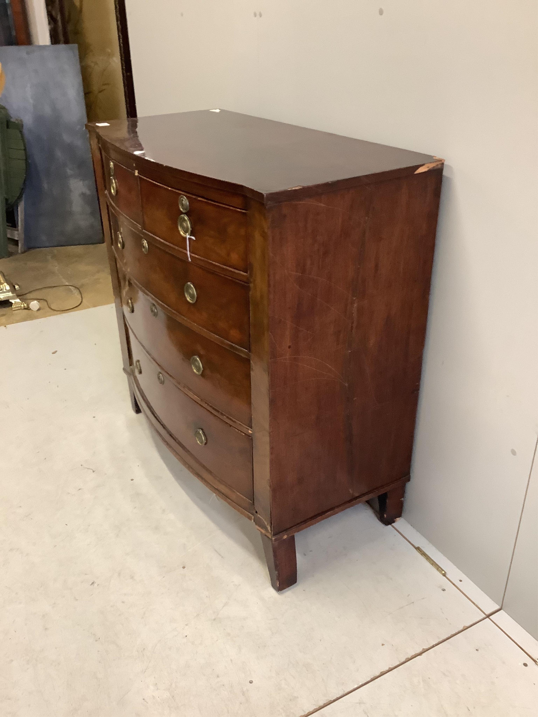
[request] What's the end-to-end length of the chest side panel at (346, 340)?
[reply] 0.82 m
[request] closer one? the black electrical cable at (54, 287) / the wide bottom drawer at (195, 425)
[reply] The wide bottom drawer
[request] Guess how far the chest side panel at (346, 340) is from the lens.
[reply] 2.27 m
